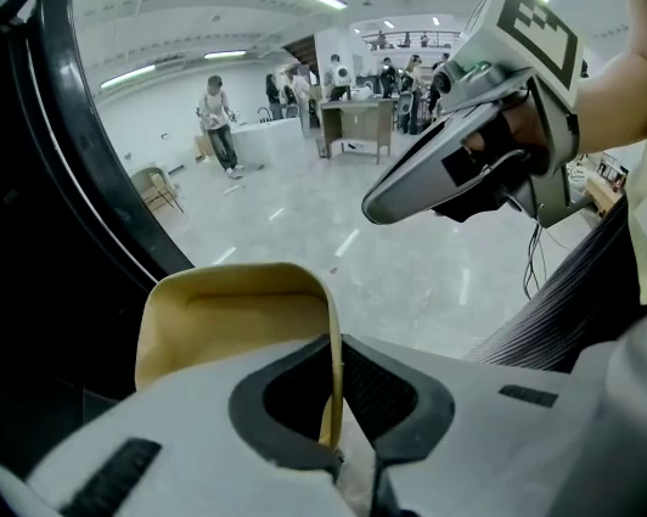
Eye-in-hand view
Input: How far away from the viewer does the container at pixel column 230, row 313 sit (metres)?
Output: 0.15
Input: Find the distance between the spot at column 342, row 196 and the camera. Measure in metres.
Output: 1.56
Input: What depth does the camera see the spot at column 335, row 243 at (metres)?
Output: 1.17
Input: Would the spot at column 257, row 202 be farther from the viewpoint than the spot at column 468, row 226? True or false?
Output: true
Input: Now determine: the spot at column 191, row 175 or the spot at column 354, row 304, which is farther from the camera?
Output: spot at column 191, row 175
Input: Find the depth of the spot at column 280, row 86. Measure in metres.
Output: 2.68
